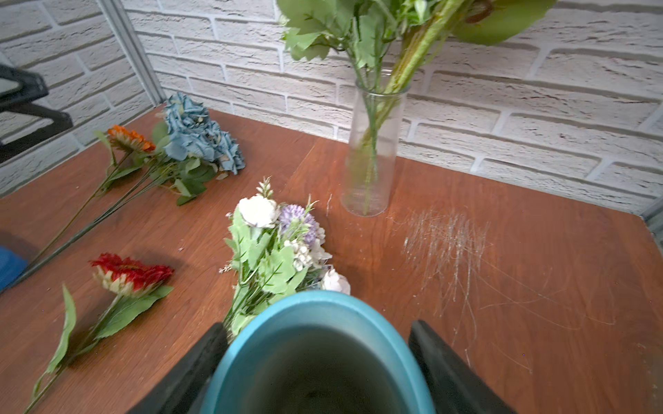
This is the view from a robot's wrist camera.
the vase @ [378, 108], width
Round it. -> 7 cm
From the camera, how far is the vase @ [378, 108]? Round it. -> 28 cm
